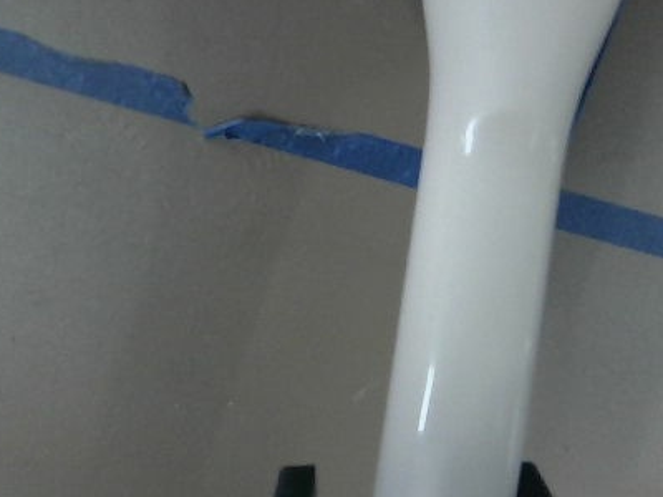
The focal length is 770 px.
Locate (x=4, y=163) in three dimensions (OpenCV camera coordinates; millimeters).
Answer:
(-78, -20, 185)

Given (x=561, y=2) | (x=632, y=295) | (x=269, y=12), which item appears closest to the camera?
(x=561, y=2)

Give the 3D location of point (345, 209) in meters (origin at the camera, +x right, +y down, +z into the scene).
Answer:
(0.003, -0.010, 0.188)

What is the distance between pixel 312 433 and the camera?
8.34 inches

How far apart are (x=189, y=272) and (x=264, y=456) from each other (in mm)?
58

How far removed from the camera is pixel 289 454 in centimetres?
21.4

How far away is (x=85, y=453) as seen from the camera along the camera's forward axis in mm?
215

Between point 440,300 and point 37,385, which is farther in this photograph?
point 37,385

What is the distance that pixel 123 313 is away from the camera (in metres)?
0.200

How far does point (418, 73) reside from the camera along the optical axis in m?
0.176

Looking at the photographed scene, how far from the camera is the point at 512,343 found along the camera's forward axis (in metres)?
0.122

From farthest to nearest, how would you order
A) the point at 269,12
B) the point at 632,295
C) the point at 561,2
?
the point at 632,295 → the point at 269,12 → the point at 561,2

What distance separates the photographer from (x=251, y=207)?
18.8cm

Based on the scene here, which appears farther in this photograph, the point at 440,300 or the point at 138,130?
the point at 138,130

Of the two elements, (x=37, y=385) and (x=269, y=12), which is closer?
(x=269, y=12)

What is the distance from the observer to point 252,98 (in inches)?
7.04

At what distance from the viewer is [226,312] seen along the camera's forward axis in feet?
0.653

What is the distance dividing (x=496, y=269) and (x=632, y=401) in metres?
0.109

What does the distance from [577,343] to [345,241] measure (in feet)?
0.221

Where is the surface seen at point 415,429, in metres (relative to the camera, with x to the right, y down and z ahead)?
(0.014, 0.029, 0.125)

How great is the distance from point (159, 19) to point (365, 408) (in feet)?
0.367

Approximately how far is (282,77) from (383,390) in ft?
0.284

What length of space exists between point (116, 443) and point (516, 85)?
15.2 cm
